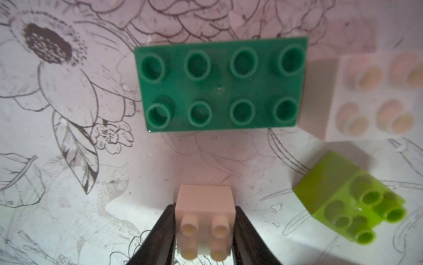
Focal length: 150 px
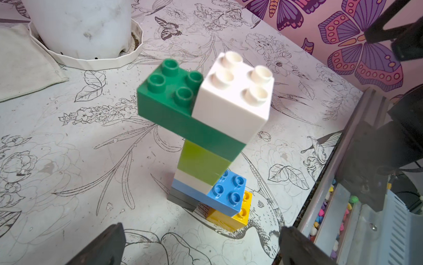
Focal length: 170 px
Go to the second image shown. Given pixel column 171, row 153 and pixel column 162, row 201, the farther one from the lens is pixel column 171, row 153.
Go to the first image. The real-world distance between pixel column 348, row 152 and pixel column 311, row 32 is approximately 6.6 centimetres.
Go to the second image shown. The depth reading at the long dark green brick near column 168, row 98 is 8.9 centimetres.
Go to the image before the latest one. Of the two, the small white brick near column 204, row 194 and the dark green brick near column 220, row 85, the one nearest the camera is the dark green brick.
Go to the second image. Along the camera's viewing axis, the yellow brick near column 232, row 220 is 16.8 centimetres out.
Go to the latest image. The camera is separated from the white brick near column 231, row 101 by 7.5 centimetres.
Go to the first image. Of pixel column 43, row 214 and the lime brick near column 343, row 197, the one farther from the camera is pixel column 43, row 214.
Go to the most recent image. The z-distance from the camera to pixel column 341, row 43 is 51.4 centimetres.
